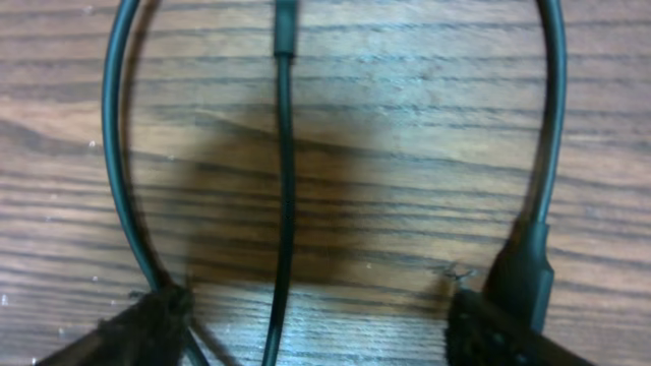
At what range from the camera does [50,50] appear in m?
0.10

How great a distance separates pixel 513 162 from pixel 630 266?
0.05m

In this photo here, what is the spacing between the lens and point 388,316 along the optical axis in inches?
4.05

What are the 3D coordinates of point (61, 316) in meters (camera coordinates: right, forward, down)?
(-0.083, 0.104, 0.043)

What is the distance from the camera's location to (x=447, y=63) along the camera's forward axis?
9.5 centimetres

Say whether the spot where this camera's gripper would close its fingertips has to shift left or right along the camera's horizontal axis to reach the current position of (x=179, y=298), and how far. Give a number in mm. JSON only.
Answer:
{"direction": "left", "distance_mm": 38}

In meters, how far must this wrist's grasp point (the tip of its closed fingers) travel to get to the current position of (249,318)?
0.03

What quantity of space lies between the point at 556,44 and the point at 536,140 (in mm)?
28

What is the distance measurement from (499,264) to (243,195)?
3.19 inches

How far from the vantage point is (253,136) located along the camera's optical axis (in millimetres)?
97

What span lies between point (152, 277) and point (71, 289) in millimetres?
27

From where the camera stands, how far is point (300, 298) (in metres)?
0.10

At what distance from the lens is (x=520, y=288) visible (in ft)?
0.32

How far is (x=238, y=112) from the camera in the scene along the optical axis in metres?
0.10

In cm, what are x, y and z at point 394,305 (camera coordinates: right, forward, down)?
(2.2, 10.2, 3.9)

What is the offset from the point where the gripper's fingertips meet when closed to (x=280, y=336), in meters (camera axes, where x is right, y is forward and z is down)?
(-0.013, 0.009, 0.014)

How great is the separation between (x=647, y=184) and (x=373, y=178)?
82mm

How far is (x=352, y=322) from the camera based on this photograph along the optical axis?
0.339ft

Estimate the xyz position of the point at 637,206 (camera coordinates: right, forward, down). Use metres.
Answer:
(0.095, 0.099, 0.008)

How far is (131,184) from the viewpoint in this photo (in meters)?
0.10

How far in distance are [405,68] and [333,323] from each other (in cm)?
8.0
